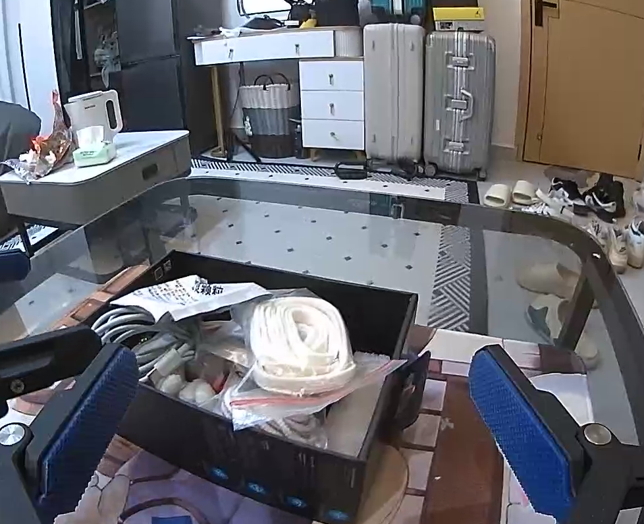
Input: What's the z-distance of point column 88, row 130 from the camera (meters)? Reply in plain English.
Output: Its depth is about 1.088 m.
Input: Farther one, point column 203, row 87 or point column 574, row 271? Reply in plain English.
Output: That would be point column 203, row 87.
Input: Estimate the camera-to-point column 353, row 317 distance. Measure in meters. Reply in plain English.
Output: Maybe 0.251 m.
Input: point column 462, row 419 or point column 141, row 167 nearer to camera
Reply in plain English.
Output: Point column 462, row 419 sits closer.
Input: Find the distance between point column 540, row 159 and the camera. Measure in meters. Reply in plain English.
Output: Around 2.183 m.
